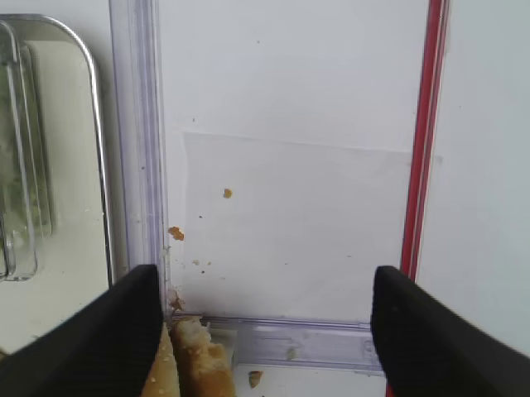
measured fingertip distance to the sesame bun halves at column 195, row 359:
115 millimeters
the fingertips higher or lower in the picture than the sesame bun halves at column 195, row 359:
higher
